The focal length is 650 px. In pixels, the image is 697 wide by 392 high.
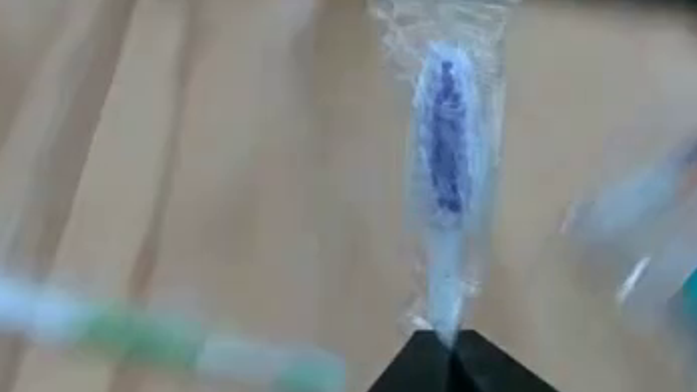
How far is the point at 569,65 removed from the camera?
20.35 inches

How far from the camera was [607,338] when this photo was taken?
325 mm

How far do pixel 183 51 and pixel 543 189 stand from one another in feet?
0.829

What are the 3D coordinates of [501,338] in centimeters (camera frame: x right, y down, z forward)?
(7.6, 7.1, 31.4)

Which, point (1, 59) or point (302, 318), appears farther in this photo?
point (1, 59)

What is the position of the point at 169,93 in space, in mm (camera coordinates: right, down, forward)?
(-109, -62, 411)

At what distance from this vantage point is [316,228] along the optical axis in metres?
0.349

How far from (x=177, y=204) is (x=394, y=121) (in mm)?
155

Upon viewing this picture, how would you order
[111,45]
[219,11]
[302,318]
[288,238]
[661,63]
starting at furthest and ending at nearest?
1. [661,63]
2. [219,11]
3. [111,45]
4. [288,238]
5. [302,318]

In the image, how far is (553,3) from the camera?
1.952 feet

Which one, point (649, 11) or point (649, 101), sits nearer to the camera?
point (649, 101)

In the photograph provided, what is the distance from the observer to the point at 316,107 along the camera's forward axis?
0.425 metres

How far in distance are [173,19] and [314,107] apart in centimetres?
13.1

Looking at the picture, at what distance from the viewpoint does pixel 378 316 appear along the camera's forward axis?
313mm

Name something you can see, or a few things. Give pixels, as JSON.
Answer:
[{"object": "wrapped toothbrush", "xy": [436, 143]}]

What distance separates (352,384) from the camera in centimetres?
28.3

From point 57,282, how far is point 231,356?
0.288 feet

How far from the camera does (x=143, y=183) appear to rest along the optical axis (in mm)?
352
